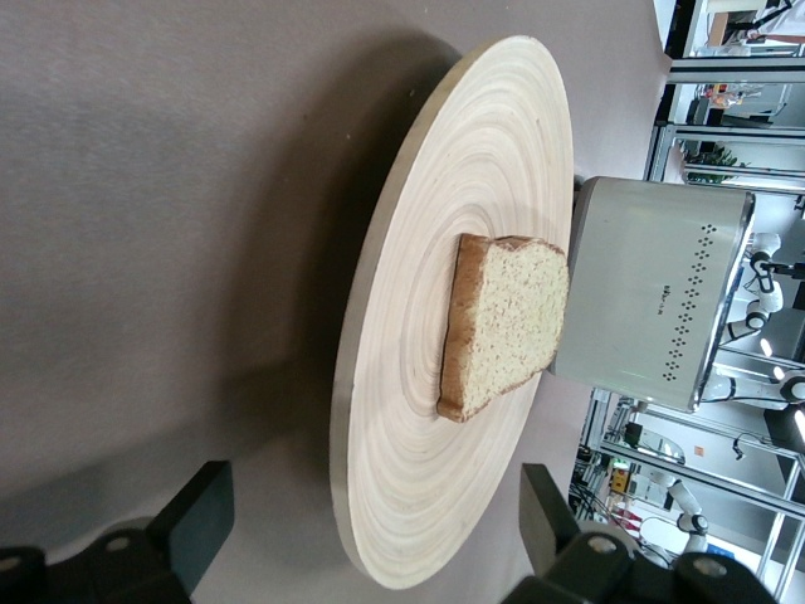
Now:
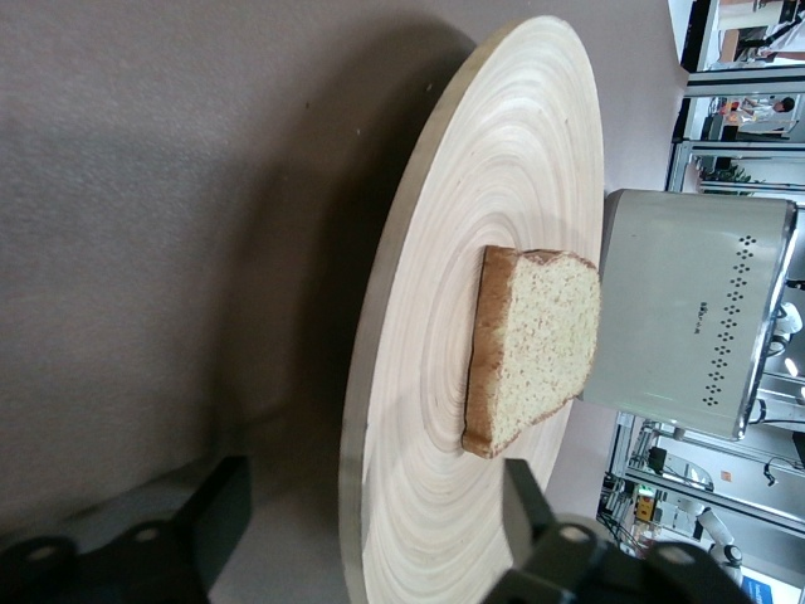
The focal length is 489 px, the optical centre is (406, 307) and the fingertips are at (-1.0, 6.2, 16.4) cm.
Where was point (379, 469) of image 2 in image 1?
[363, 424]
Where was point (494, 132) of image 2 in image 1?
[469, 135]
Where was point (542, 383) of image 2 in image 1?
[511, 357]
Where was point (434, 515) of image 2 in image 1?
[410, 470]
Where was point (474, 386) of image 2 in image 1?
[449, 359]
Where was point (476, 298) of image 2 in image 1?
[451, 281]
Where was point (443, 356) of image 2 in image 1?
[420, 332]
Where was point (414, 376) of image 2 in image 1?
[394, 349]
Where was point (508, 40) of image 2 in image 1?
[482, 59]
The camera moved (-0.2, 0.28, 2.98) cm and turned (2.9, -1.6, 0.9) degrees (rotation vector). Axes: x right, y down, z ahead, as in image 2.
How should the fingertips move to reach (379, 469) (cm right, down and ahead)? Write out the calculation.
In image 1: (363, 424)
Lens distortion: small, but there's too little parallax to triangulate reliably
Depth ≈ 17.2 cm
Right of the camera = (x − centre x) × depth / focal length = (379 − 406) × 17.2 / 489 = -0.9 cm
Down from the camera = (y − centre y) × depth / focal length = (469 − 307) × 17.2 / 489 = 5.7 cm
Offset = (right, down, depth) − fingertips = (-0.9, 5.7, 17.2) − (-1.0, 6.2, 16.4) = (0.1, -0.5, 0.8) cm
Between the fingers? maybe
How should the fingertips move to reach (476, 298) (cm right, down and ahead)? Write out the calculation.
In image 1: (451, 281)
Lens distortion: small
Corrected for the turn = (451, 281) rotated by (-2.9, 1.6, -0.9) degrees = (465, 305)
Disparity in x = 465 − 476 = -11 px
Pixels from centre = 465 − 406 = 59 px
Depth = (focal length × move right − pixels from centre × move ahead) / disparity = (489 × (-0.2) − 59 × 2.98) / (-11) = (-97.8 − 175.82) / (-11) = -273.62 / (-11) = 24.9 cm
Right of the camera = (x − centre x) × depth / focal length = (476 − 406) × 24.9 / 489 = 3.6 cm
Down from the camera = (y − centre y) × depth / focal length = (298 − 307) × 24.9 / 489 = -0.5 cm
Offset = (right, down, depth) − fingertips = (3.6, -0.5, 24.9) − (-1.0, 6.2, 16.4) = (4.6, -6.7, 8.5) cm
Between the fingers? no
